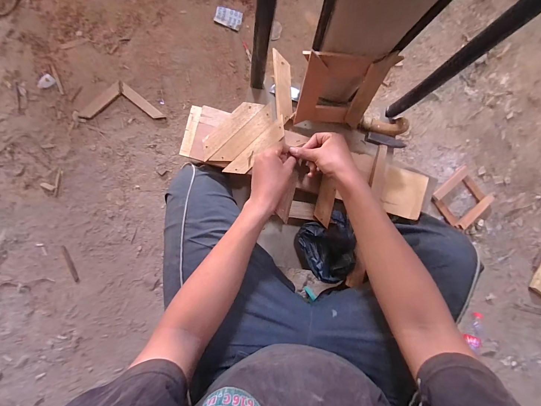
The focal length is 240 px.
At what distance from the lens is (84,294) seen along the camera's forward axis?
2.985 feet

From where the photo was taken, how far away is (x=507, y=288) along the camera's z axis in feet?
3.639

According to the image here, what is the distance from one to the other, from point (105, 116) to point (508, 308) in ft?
6.185

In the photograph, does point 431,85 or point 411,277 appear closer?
point 411,277

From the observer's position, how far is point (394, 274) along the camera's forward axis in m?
0.368

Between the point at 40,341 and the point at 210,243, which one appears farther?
the point at 40,341

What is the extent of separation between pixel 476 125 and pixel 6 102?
189.7cm

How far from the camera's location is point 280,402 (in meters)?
0.286

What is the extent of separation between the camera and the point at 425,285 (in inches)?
13.85

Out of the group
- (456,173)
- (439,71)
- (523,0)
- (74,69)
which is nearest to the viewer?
(523,0)

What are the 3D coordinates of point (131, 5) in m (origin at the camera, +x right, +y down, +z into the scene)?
(-0.517, -0.734, 0.905)

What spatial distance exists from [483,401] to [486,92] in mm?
1412

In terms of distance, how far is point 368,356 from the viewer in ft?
1.348

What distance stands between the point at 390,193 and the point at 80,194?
3.383 ft

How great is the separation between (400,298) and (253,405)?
24.3cm

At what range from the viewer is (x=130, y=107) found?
90.9cm

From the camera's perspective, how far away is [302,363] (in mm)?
331

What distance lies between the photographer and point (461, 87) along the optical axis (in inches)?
44.96

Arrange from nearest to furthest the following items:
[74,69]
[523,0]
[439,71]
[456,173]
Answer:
1. [523,0]
2. [439,71]
3. [74,69]
4. [456,173]

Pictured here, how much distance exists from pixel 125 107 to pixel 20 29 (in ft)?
1.389

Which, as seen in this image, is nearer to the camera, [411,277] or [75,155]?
[411,277]

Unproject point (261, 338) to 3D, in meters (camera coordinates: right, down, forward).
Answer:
(-0.016, 0.235, 0.422)

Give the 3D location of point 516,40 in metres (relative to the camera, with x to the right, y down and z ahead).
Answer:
(1.167, -0.770, 1.153)
